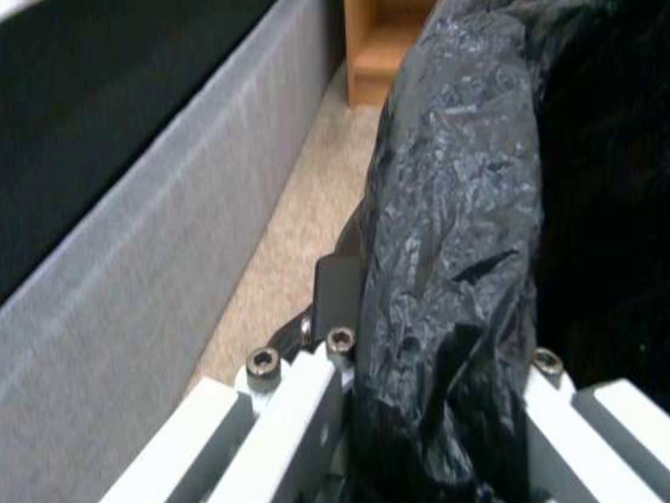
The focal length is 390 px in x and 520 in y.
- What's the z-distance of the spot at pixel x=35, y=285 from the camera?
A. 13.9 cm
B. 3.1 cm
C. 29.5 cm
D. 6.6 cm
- C. 29.5 cm
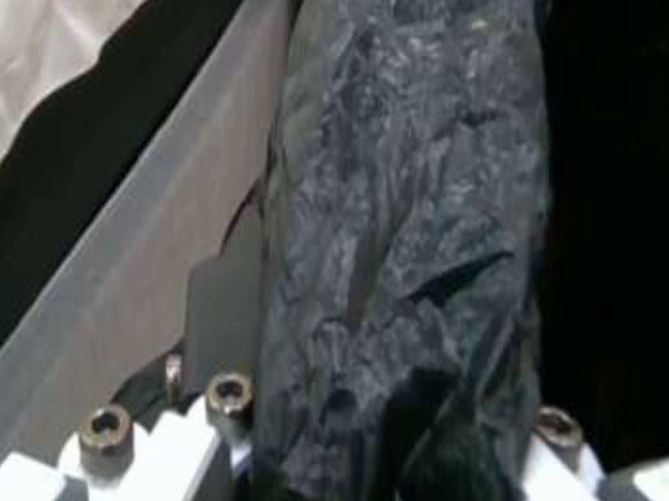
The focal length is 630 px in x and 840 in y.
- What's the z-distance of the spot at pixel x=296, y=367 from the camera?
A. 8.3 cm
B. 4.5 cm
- A. 8.3 cm
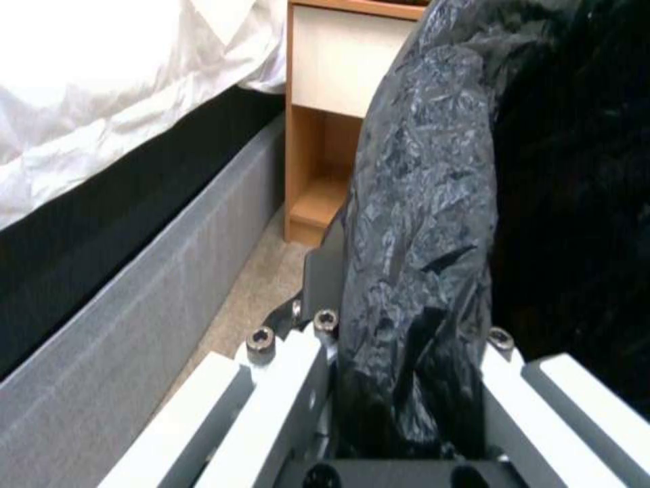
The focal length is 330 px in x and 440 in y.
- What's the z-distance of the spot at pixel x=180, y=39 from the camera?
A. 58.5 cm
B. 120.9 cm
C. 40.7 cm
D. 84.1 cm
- C. 40.7 cm
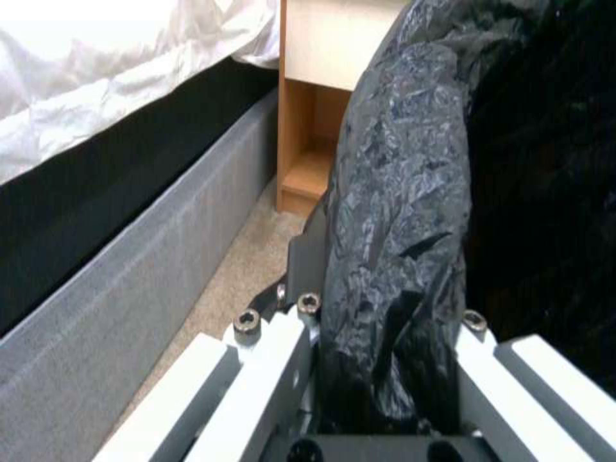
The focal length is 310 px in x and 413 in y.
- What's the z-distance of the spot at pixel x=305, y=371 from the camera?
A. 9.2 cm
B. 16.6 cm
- A. 9.2 cm
